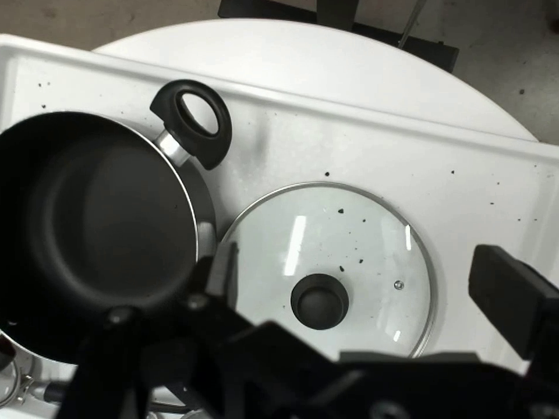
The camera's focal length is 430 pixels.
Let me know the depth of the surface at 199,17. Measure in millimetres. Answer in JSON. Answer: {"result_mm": 1147}
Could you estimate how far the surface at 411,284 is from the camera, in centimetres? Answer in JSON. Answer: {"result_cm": 46.5}
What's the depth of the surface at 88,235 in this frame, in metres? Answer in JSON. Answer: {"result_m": 0.514}
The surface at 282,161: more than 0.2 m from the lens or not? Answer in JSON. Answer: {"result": true}
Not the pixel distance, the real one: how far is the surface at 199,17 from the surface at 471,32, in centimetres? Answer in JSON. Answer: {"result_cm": 71.0}
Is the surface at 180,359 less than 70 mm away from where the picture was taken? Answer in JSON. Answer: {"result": false}
